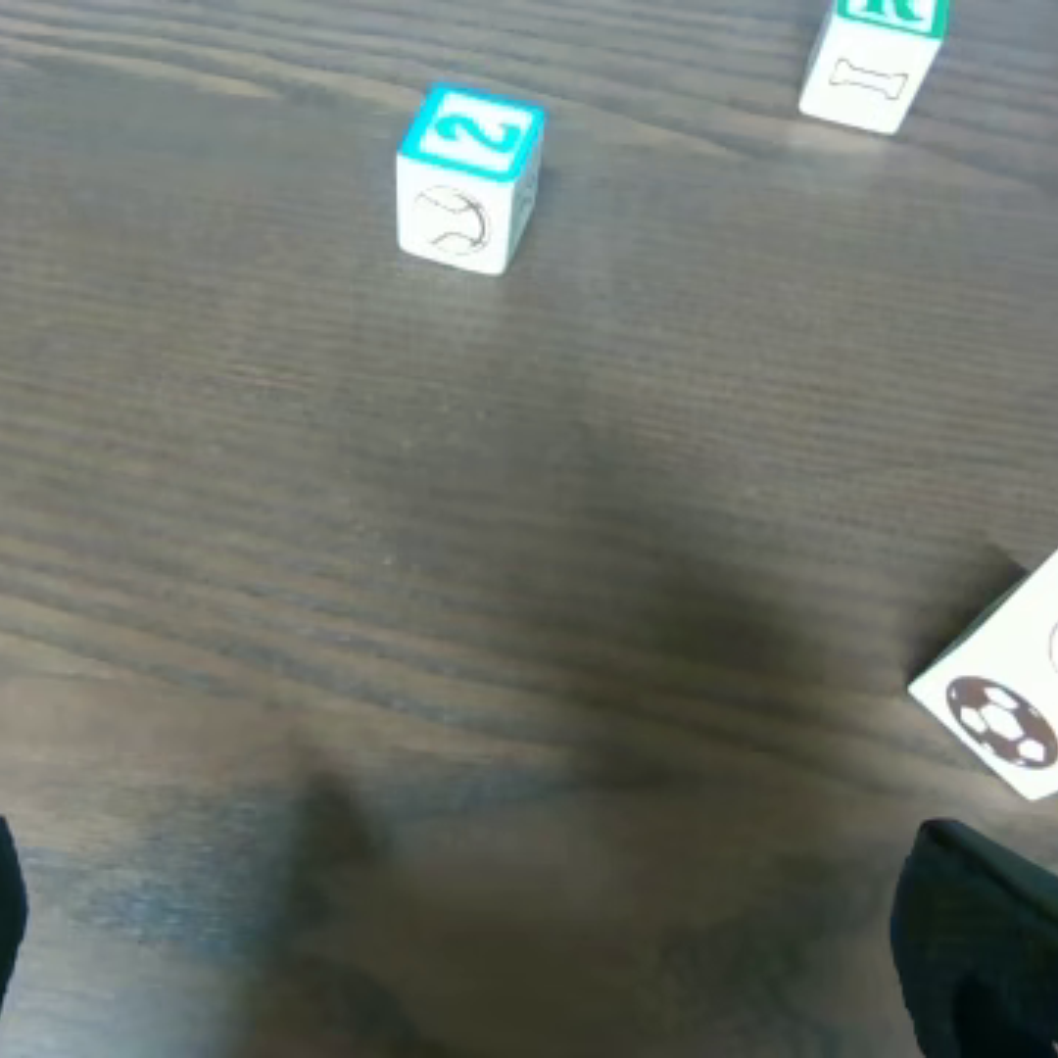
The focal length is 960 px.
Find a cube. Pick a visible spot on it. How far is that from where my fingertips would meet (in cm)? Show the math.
Where the fingertips would meet: pixel (443, 867), depth: about 9.5 cm
Cube: pixel (474, 142), depth: about 22.5 cm
Ahead = object depth - fingertip depth = 22.5 - 9.5 = 13.0 cm
Right of the fingertips: about 0.6 cm
Down from the fingertips: about -12.5 cm
Total distance = sqrt(ahead^2 + right^2 + down^2) = sqrt(13.0^2 + 0.6^2 + (-12.5)^2) = 18.0 cm
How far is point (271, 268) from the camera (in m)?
0.246
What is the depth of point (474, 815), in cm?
18.0
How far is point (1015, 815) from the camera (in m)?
0.182
